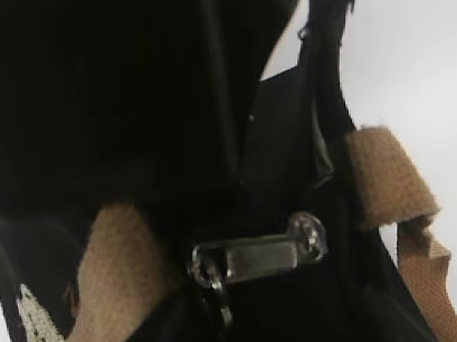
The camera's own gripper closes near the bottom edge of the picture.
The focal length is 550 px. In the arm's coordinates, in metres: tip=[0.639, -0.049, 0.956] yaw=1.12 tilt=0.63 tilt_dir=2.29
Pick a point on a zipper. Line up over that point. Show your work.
Zipper: pixel (256, 254)
Going straight down, the gripper lands at: (276, 337)
Offset right in the image ≈ -0.009 m
Offset up in the image ≈ 0.017 m
Image right, in the arm's axes = (cos(yaw), sin(yaw)) = (cos(1.12), sin(1.12)) = (0.436, 0.900)
Image up, in the arm's axes = (-sin(yaw), cos(yaw)) = (-0.900, 0.436)
Move = offset right × image right + offset up × image up = -0.009 × (0.436, 0.900) + 0.017 × (-0.900, 0.436) = (-0.019, -0.001) m
Goal = tip + move = (0.639, -0.049) + (-0.019, -0.001) = (0.620, -0.050) m
Distance to move = √((-0.019)² + (-0.001)²) = 0.019 m
Lined up before the move (within 0.02 m)? 0.019 < 0.02, so yes
